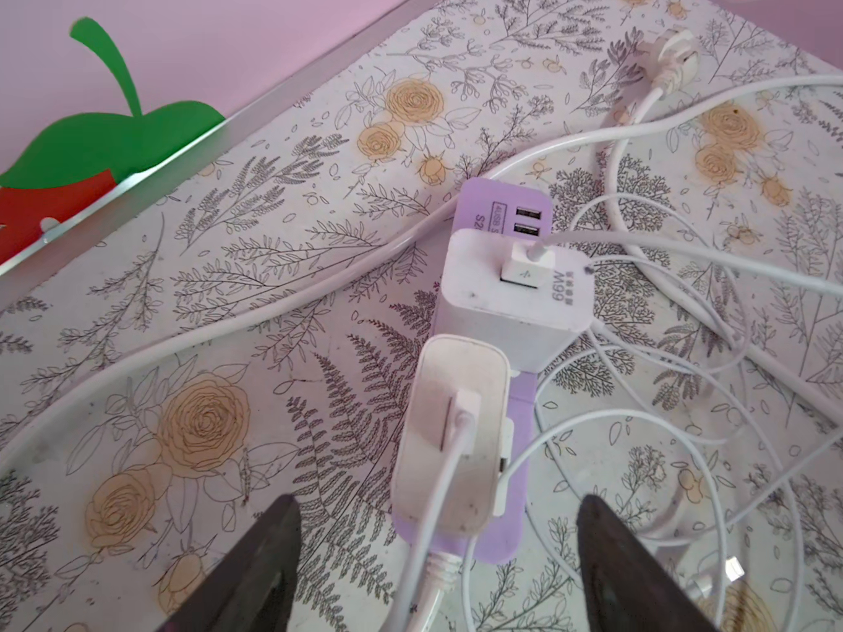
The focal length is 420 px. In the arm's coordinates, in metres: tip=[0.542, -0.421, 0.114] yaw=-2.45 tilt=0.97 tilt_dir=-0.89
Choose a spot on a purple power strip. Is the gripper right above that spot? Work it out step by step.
Purple power strip: pixel (485, 203)
Spot straight below the gripper: (439, 517)
Offset right in the image: about 0.020 m
Offset up in the image: about 0.112 m
Image right, in the arm's axes = (cos(yaw), sin(yaw)) = (cos(-2.45), sin(-2.45)) = (-0.770, -0.638)
Image up, in the arm's axes = (-sin(yaw), cos(yaw)) = (0.638, -0.770)
Move = offset right * image right + offset up * image up = 0.020 * (-0.770, -0.638) + 0.112 * (0.638, -0.770) = (0.056, -0.099) m
New position = tip + move = (0.542, -0.421) + (0.056, -0.099) = (0.598, -0.520) m
Length of the move = sqrt(0.056^2 + (-0.099)^2) = 0.114 m
Lined up (within 0.02 m)? 0.114 >= 0.02, so no
